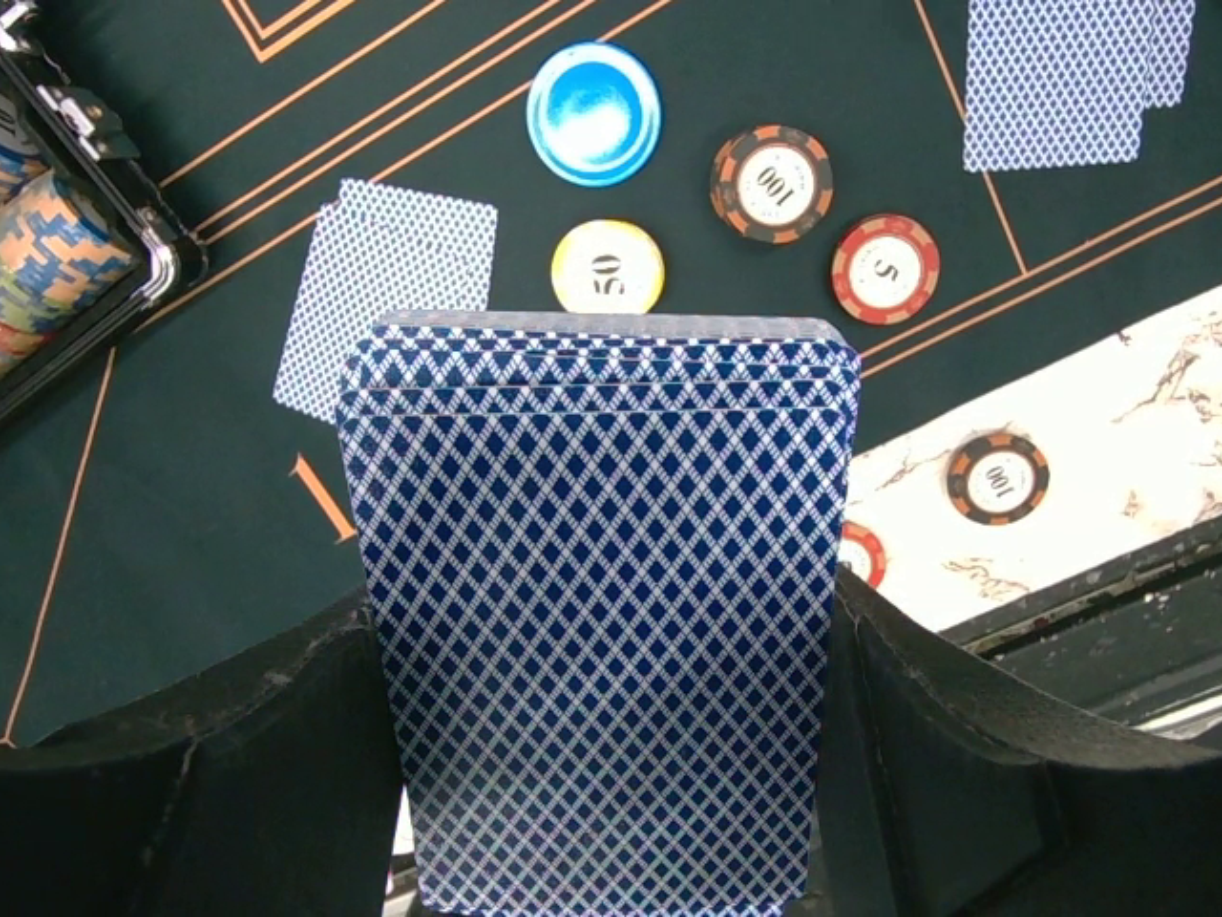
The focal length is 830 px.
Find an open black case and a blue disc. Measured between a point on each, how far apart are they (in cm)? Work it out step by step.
Open black case: at (157, 239), depth ≈ 29.8 cm
Blue disc: at (594, 113), depth ≈ 30.4 cm
Offset in the image plane ≈ 16.6 cm
Depth offset = 30.4 − 29.8 = 0.6 cm
Straight-line distance = √(offset in the image plane² + depth offset²) = √(16.6² + 0.6²) = 16.6 cm
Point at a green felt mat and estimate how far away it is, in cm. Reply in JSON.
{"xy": [224, 497], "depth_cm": 37.1}
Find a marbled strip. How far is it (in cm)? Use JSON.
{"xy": [1217, 365], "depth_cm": 33.0}
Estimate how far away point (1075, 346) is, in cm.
32.9
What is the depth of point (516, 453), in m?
0.104
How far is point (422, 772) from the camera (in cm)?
12.3
